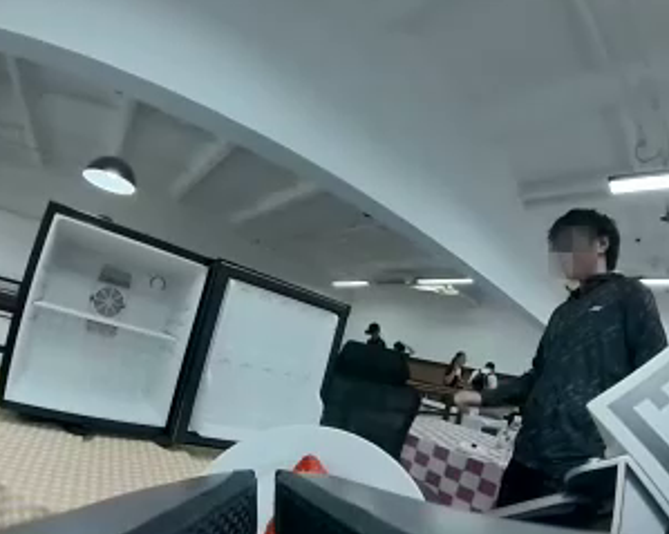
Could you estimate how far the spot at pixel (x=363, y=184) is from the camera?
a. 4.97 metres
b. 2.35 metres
b.
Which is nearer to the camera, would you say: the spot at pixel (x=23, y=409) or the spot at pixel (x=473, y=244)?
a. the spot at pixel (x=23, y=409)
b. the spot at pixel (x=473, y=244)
a.
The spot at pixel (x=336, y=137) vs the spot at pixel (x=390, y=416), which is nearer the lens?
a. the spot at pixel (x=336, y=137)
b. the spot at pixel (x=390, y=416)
b.
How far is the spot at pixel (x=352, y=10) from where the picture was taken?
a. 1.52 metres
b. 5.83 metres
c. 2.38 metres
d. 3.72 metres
c.
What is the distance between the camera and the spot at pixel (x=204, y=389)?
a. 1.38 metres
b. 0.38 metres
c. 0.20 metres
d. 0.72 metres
d.
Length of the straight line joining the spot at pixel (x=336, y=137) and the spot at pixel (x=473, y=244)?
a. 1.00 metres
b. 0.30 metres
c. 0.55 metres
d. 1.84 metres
d.
